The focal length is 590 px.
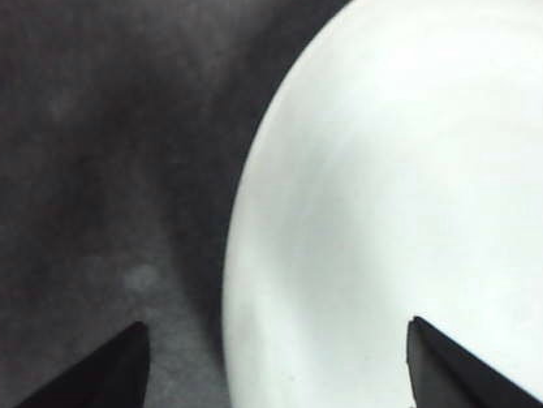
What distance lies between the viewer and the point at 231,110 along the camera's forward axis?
0.573ft

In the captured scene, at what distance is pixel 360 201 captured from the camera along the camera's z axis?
17.8cm

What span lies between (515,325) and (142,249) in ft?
0.40

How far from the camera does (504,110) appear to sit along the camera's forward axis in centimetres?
19.6

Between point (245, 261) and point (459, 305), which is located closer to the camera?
point (245, 261)

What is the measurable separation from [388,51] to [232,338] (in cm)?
9.5

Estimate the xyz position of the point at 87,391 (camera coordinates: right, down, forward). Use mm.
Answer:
(-29, 29, 94)

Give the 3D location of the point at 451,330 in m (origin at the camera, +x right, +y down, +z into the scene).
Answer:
(0.056, 0.040, 0.185)

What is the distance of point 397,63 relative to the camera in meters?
0.18

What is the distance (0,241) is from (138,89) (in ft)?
0.18

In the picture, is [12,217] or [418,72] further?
[418,72]

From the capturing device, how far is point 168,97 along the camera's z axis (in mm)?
170

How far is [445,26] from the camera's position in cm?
18.1

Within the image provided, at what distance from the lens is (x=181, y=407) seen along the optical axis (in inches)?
6.53

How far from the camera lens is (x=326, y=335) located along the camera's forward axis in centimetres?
17.1

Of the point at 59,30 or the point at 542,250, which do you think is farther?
the point at 542,250

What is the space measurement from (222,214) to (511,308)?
0.10m
